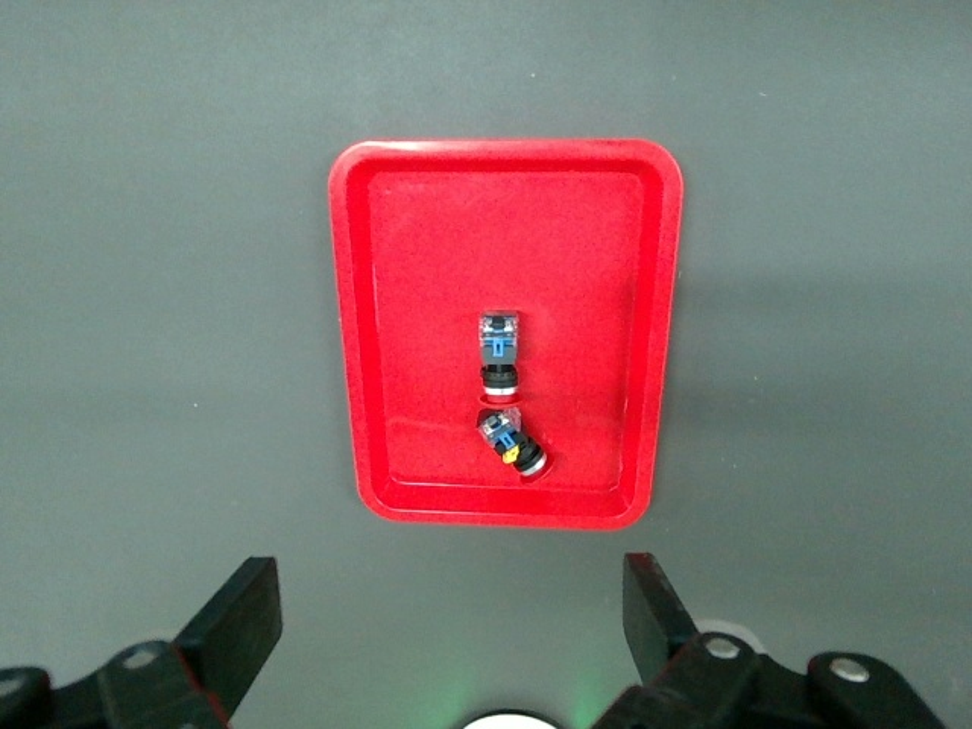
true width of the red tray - 26 cm
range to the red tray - 47 cm
